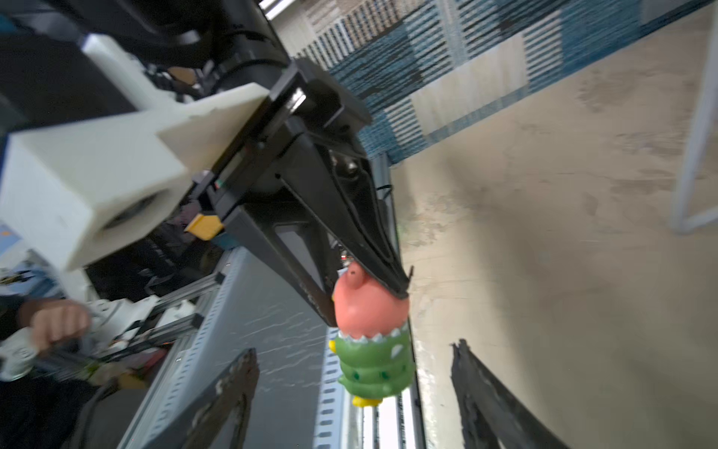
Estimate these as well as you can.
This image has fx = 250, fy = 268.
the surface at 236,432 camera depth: 8.1 cm
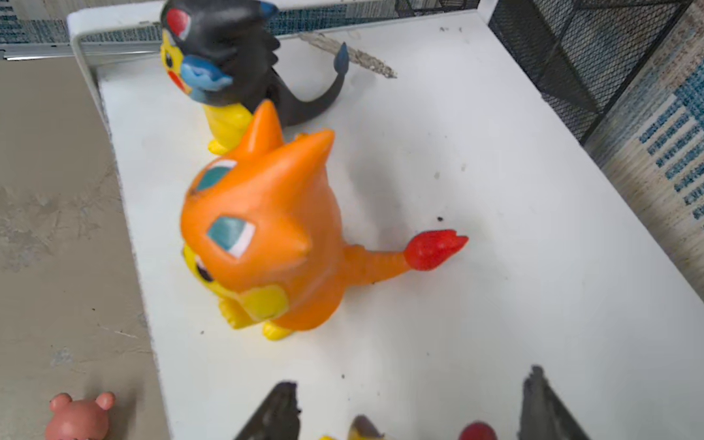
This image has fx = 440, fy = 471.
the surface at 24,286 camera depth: 48.3 cm
